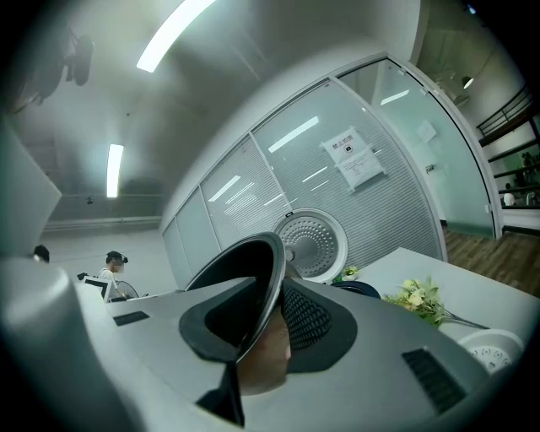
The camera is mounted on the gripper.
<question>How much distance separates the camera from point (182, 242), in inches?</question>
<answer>83.4</answer>
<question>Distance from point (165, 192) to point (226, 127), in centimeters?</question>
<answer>203.4</answer>
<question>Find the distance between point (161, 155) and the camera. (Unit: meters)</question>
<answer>1.954</answer>
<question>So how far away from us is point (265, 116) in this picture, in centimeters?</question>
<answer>119.9</answer>
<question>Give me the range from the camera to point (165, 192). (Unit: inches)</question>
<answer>92.8</answer>
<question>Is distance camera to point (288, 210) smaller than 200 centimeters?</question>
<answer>yes</answer>
